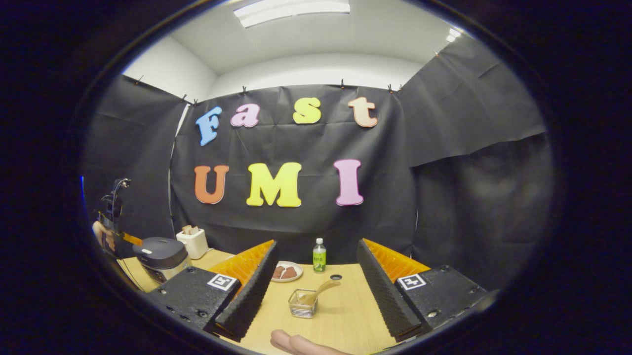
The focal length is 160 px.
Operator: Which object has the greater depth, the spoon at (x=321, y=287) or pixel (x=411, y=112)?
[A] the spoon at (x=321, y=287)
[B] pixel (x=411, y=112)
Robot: [B] pixel (x=411, y=112)
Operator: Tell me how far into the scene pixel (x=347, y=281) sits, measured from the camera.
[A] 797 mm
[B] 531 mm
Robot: [B] 531 mm
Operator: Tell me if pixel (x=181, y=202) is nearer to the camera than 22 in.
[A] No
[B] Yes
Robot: [A] No
